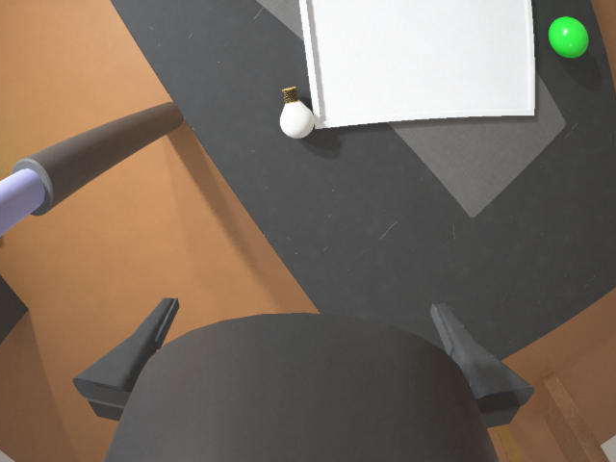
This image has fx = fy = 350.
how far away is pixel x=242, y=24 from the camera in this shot ~35.3 centimetres
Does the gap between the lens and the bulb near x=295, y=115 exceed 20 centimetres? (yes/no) yes
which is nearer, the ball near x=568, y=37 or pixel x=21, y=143 the ball near x=568, y=37
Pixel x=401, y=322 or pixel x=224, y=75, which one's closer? pixel x=224, y=75
